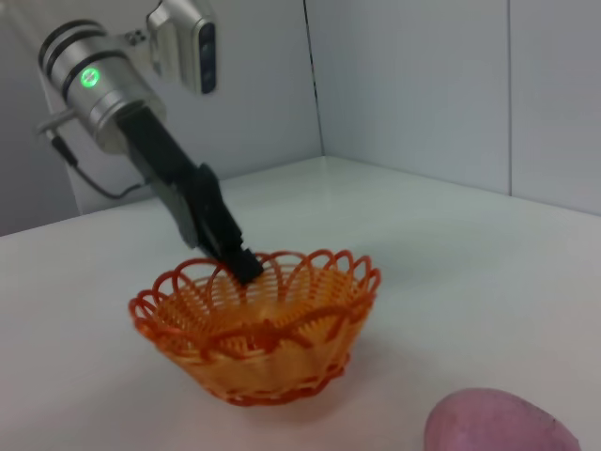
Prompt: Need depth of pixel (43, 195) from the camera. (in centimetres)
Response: Roughly 87.7 centimetres from the viewpoint.

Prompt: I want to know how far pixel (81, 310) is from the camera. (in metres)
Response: 0.489 metres, roughly.

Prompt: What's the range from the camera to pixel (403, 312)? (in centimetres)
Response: Its depth is about 40.7 centimetres.

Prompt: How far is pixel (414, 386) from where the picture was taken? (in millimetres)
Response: 326 millimetres from the camera.

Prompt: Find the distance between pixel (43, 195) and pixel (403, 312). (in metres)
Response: My estimate is 0.675 metres.

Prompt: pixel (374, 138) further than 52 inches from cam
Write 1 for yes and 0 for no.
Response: 0

